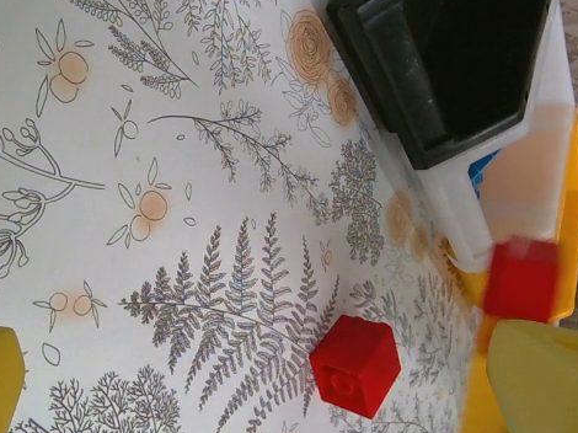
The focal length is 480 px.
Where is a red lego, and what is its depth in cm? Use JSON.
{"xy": [354, 361], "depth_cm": 24.7}
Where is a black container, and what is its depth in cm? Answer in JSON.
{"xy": [439, 6], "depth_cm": 38.1}
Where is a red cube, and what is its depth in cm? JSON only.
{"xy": [524, 268], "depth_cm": 17.8}
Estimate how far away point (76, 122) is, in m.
0.16
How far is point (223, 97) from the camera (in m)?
0.21
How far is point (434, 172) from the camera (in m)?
0.30
